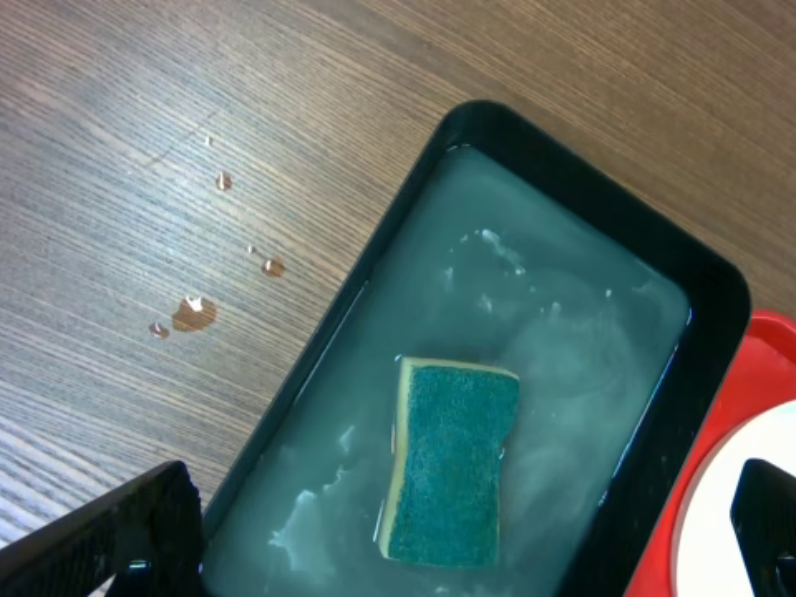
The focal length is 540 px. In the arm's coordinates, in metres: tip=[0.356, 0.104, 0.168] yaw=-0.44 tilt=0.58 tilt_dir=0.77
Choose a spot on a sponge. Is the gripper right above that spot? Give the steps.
Sponge: at (456, 405)
Going straight down, the gripper lands at: (382, 394)
Offset right in the image ≈ 0.032 m
Offset up in the image ≈ -0.003 m
Image right, in the arm's axes = (cos(yaw), sin(yaw)) = (cos(-0.44), sin(-0.44)) = (0.905, -0.426)
Image up, in the arm's axes = (-sin(yaw), cos(yaw)) = (0.426, 0.905)
Move = offset right × image right + offset up × image up = 0.032 × (0.905, -0.426) + (-0.003) × (0.426, 0.905) = (0.028, -0.016) m
Goal = tip + move = (0.356, 0.104) + (0.028, -0.016) = (0.384, 0.088) m
Distance to move = √(0.028² + (-0.016)²) = 0.032 m
Lined up (within 0.02 m)? 0.032 ≥ 0.02, so no
